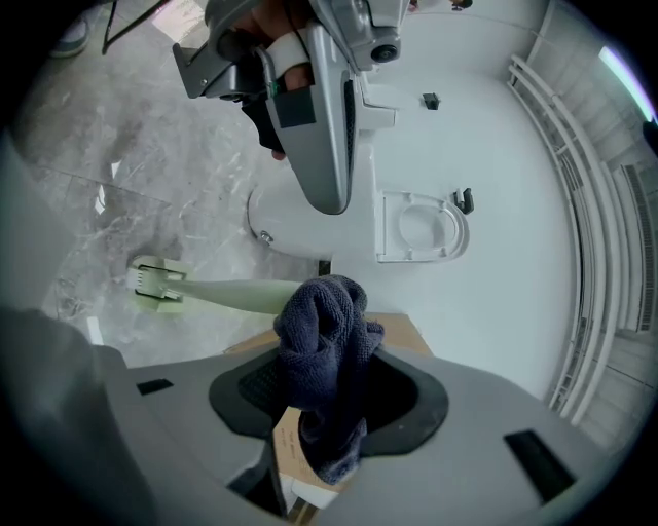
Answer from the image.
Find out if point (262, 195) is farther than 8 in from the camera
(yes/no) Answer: Yes
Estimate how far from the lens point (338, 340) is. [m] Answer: About 0.083 m
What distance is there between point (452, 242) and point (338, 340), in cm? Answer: About 87.7 cm
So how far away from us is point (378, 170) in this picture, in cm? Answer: About 107.2 cm
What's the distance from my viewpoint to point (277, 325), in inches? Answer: About 3.3 in
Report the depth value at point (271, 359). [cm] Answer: About 7.3 cm
